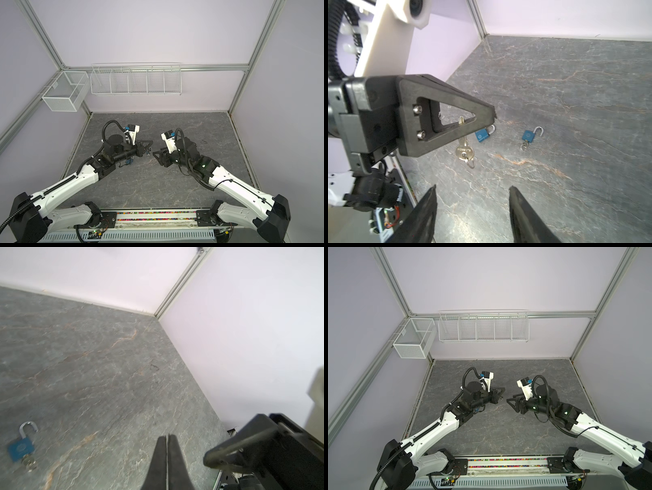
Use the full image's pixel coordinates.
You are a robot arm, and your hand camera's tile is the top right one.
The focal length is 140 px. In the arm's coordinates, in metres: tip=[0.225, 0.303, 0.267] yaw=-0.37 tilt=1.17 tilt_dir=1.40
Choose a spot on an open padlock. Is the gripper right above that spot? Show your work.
Open padlock: at (529, 135)
Spot straight below the gripper: (526, 217)
Gap right in the image ~ 0.049 m
Gap up in the image ~ 0.158 m
Image right, in the arm's axes = (cos(yaw), sin(yaw)) = (cos(-0.37), sin(-0.37)) = (0.932, -0.362)
Image up, in the arm's axes = (-sin(yaw), cos(yaw)) = (0.362, 0.932)
Move = gap right * image right + gap up * image up = 0.049 * (0.932, -0.362) + 0.158 * (0.362, 0.932) = (0.103, 0.130) m
New position = tip + move = (0.225, 0.303) + (0.103, 0.130) = (0.328, 0.433) m
Length of the move = sqrt(0.103**2 + 0.130**2) = 0.166 m
Lined up (within 0.02 m)? 0.166 >= 0.02, so no
